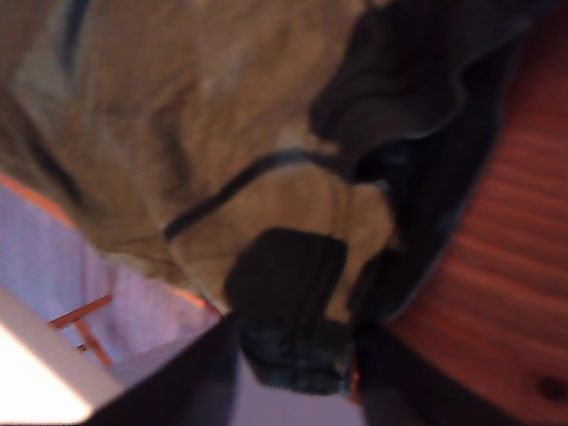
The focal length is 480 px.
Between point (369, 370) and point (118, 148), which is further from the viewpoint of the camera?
point (118, 148)

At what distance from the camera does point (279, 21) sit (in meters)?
0.130

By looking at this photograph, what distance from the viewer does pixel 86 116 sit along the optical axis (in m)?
0.197

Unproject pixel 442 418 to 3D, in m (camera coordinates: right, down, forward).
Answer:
(0.026, 0.034, 0.079)

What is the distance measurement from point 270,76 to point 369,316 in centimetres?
7.1

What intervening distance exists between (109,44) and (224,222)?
0.081m

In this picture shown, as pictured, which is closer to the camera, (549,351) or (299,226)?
(549,351)

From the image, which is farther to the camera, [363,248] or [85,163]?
[85,163]

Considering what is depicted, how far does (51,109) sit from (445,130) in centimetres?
17.1

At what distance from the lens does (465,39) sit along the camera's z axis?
0.097 meters

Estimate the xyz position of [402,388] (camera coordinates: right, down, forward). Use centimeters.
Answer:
(2.2, 3.3, 9.0)

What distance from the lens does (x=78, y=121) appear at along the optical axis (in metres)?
0.202

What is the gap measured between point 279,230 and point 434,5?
2.73 inches

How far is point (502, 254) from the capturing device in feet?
0.357

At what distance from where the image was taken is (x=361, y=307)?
4.87 inches

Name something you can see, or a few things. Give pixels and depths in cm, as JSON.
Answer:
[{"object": "underwear", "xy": [208, 107], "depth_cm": 15.1}]

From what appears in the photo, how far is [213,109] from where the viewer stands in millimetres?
150

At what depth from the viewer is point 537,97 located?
0.326 ft
